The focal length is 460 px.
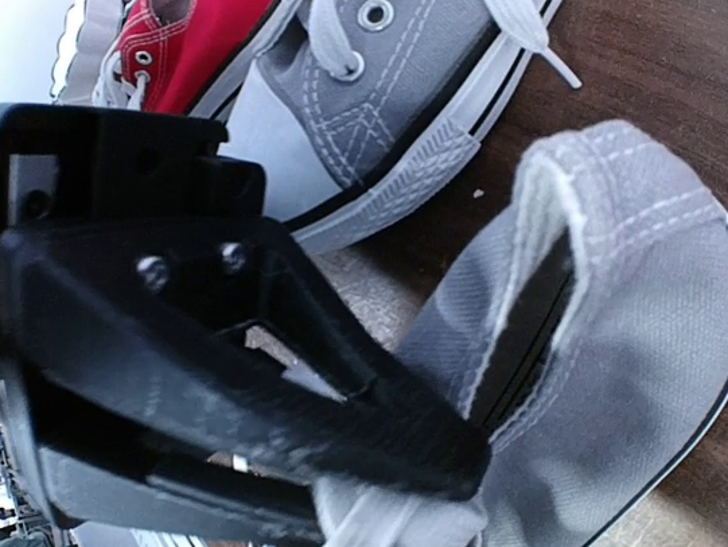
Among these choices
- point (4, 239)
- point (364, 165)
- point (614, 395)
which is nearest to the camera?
point (4, 239)

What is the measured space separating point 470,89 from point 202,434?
0.336 feet

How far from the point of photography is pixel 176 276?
0.254 feet

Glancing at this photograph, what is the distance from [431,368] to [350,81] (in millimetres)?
75

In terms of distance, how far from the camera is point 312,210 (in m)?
0.133

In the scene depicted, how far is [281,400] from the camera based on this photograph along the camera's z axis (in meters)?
0.061

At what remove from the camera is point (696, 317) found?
0.074 m

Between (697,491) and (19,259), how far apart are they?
0.525ft

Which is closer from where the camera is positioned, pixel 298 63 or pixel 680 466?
pixel 680 466

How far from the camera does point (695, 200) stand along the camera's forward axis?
0.229 ft

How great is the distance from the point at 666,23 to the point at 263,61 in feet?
0.408

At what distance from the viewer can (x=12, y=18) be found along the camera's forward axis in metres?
0.449

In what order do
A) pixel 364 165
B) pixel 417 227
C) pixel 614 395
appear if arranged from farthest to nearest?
pixel 417 227, pixel 364 165, pixel 614 395

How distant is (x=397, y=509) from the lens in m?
0.060

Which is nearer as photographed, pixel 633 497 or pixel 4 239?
pixel 4 239

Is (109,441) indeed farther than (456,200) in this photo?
No

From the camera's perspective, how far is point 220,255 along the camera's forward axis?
8.7 centimetres

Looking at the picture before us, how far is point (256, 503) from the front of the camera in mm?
65

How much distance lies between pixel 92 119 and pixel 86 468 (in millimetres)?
66

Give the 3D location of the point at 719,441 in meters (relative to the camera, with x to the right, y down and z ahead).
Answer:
(0.092, 0.043, 0.088)

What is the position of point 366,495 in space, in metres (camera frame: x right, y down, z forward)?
(0.000, 0.032, 0.061)

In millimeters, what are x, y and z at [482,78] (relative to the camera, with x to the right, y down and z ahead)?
(32, -52, 111)

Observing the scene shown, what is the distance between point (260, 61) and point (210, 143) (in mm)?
51
